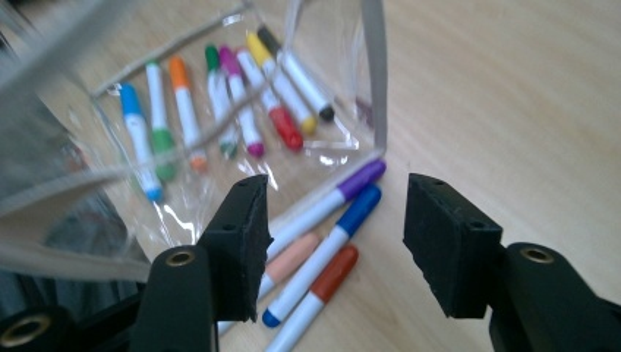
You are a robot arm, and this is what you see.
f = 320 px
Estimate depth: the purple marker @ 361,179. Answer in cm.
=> 26.2 cm
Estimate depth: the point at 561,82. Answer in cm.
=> 30.1 cm
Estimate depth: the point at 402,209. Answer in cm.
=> 26.6 cm
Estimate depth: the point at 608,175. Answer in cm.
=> 26.3 cm
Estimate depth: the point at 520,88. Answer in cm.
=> 30.1 cm
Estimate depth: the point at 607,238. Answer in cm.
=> 24.5 cm
